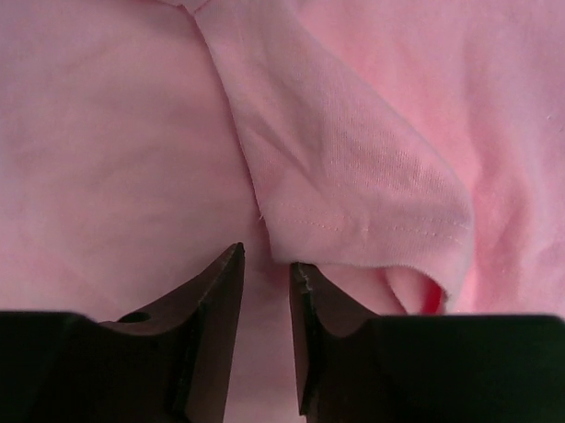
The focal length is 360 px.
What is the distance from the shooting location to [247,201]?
0.150 meters

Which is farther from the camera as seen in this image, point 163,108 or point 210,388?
point 163,108

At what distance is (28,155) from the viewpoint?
5.55 inches

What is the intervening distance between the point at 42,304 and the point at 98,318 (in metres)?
0.024

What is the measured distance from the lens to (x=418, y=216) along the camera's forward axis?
12.2 centimetres

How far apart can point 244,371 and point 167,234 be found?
0.239 feet

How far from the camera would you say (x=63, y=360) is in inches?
1.35

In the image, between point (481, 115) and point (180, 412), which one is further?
point (481, 115)

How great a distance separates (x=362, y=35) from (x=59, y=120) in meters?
0.124

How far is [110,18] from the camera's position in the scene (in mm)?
134

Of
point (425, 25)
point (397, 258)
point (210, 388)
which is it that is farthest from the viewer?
point (425, 25)

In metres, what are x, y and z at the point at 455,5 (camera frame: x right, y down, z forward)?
(0.069, -0.082, 0.143)

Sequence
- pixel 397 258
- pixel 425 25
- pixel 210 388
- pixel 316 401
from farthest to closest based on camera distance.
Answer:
pixel 425 25, pixel 397 258, pixel 210 388, pixel 316 401

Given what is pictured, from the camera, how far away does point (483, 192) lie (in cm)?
15.8

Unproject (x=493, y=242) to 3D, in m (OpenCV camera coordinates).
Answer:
(0.095, 0.014, 0.161)

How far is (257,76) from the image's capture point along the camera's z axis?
12.9 centimetres

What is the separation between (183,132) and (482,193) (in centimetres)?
13.0

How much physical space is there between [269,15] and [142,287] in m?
0.119

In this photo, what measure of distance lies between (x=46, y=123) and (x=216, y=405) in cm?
12.3

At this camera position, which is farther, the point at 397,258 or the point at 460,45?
the point at 460,45

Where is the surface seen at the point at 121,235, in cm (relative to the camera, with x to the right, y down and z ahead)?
(-6.7, 1.0, 14.9)

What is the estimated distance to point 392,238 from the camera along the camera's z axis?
124mm

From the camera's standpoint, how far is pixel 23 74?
136 mm
